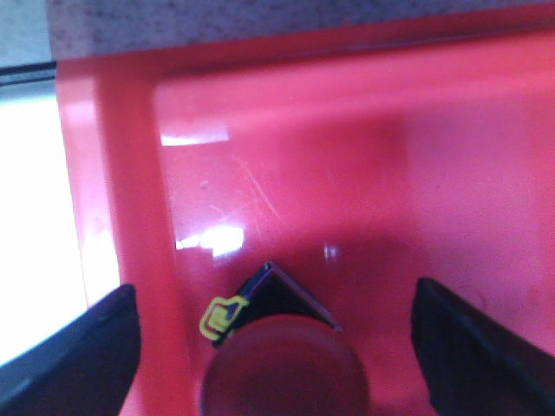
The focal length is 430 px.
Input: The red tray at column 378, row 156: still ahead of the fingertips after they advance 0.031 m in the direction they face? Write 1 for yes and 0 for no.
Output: 1
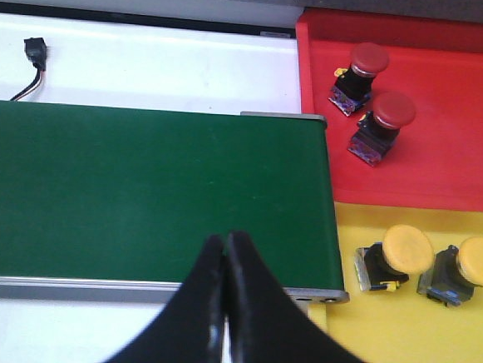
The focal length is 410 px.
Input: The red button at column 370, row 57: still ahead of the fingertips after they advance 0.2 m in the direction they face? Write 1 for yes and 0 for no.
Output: 1
